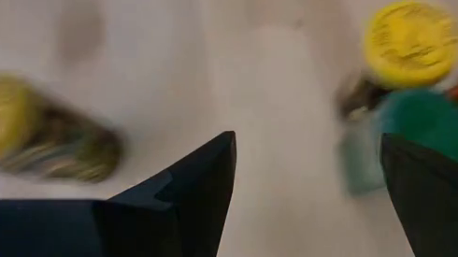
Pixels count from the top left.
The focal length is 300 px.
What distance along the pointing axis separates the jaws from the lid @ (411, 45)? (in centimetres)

5.1

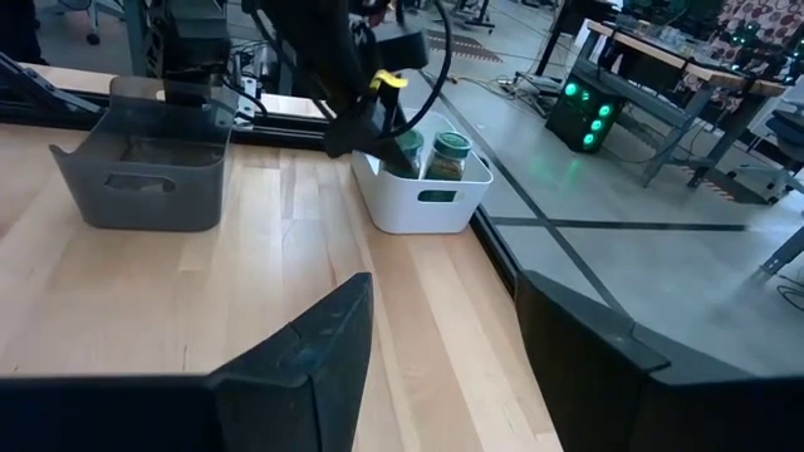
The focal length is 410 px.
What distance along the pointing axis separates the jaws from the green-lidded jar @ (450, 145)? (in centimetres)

37.7

